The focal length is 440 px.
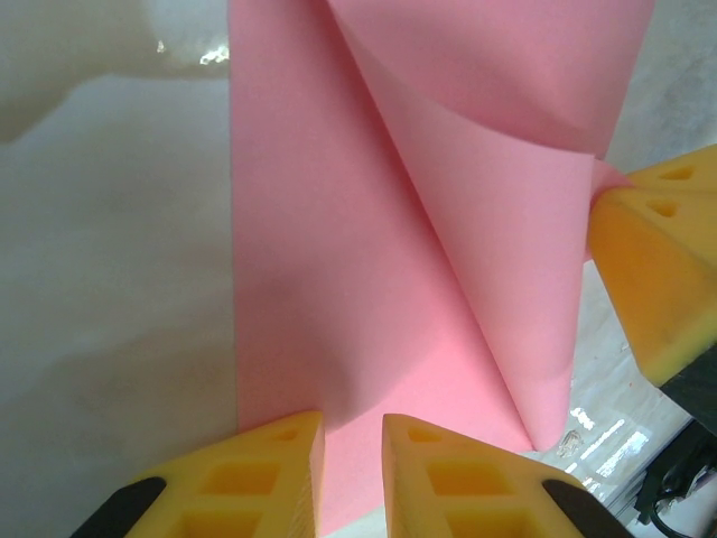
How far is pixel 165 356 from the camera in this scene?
0.07 m

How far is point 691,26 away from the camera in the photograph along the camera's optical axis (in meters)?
0.11

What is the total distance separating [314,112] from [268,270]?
0.03 m

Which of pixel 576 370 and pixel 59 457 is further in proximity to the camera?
pixel 576 370

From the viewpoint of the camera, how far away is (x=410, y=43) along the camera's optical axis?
70mm

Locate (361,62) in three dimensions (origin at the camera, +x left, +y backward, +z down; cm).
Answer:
(-0.2, -6.7, -3.2)

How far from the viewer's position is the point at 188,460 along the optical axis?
0.07 meters

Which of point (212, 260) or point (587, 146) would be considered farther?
point (587, 146)

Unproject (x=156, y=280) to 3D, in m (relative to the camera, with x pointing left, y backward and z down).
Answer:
(0.028, -0.063, 0.001)

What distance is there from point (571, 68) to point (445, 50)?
1.49 inches

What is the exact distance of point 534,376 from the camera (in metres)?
0.11

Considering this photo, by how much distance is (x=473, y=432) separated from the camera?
13.1cm

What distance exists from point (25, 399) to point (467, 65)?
87 mm

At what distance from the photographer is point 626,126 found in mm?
114

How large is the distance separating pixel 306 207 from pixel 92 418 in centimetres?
4.6

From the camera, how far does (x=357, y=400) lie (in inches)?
3.80

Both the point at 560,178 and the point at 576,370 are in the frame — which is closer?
the point at 560,178

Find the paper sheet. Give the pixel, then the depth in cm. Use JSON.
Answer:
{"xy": [325, 280], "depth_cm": 7.9}
